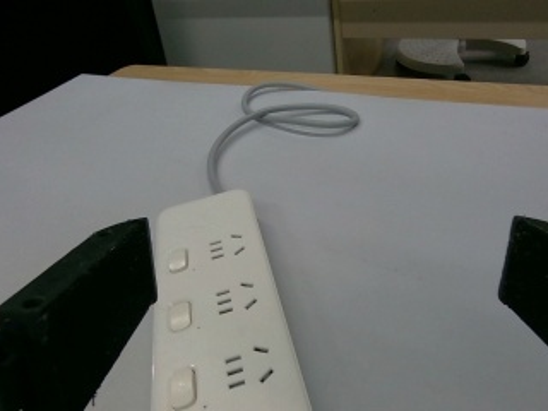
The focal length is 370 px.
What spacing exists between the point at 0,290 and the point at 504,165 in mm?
404

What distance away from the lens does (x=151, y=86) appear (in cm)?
56.3

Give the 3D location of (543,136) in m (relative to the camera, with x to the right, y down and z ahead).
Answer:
(0.235, -0.060, 0.309)

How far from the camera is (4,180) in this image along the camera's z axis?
0.421 metres

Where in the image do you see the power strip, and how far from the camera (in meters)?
(218, 300), 0.210 meters

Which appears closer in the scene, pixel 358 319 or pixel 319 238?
pixel 358 319

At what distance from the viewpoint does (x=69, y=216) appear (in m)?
0.347

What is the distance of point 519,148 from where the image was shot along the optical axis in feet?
0.996

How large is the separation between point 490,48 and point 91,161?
1.885 metres

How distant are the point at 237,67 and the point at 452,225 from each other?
1527 millimetres

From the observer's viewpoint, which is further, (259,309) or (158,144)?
(158,144)

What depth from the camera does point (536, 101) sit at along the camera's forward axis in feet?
1.250

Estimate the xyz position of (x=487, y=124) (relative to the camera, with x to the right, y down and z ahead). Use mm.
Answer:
(200, -76, 338)

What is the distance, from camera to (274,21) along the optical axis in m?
1.437

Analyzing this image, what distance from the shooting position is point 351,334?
0.210 m

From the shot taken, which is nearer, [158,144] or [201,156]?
[201,156]

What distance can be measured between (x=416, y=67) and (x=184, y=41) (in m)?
1.036

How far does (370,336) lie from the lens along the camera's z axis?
206mm
